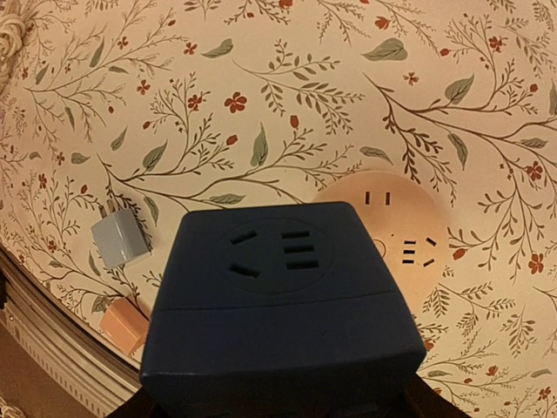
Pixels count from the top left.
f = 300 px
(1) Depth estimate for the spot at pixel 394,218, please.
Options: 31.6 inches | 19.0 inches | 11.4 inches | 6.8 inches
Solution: 6.8 inches
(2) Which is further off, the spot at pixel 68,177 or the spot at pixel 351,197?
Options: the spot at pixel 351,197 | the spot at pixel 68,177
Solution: the spot at pixel 68,177
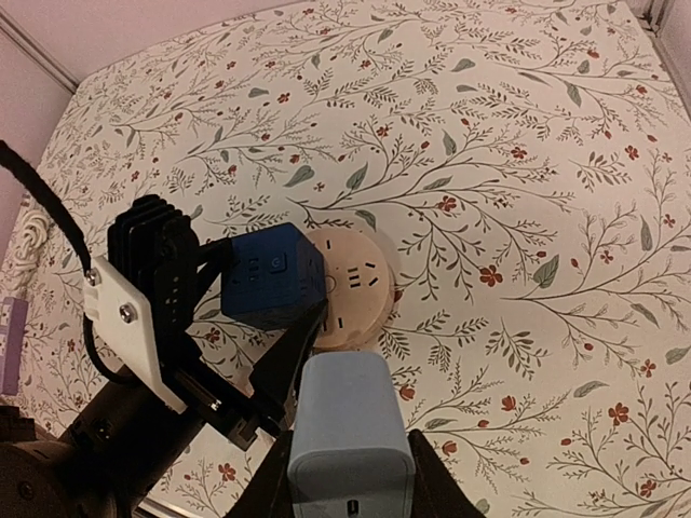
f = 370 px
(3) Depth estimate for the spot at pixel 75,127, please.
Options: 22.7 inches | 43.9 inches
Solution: 22.7 inches
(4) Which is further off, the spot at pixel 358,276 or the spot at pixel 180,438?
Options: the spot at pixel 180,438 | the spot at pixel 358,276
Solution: the spot at pixel 358,276
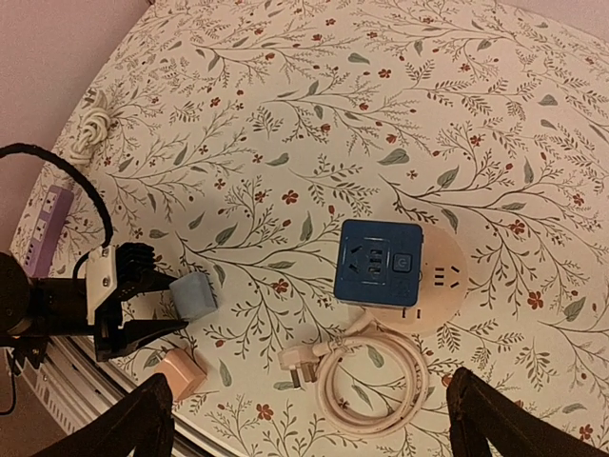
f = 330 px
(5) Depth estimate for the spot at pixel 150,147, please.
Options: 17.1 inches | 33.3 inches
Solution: 17.1 inches
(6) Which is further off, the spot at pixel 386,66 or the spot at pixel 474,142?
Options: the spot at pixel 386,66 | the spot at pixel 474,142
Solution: the spot at pixel 386,66
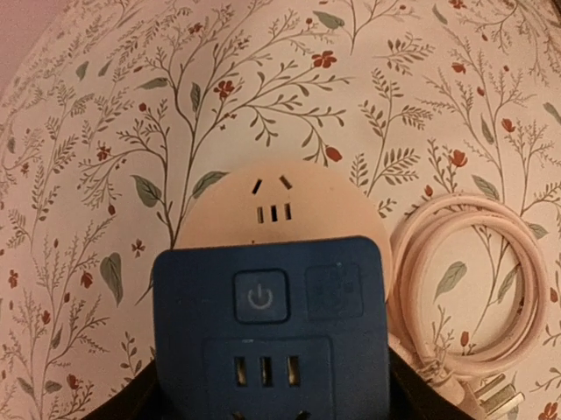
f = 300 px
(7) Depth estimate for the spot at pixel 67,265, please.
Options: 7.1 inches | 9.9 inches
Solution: 7.1 inches
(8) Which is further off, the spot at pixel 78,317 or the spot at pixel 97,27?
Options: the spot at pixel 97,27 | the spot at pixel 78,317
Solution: the spot at pixel 97,27
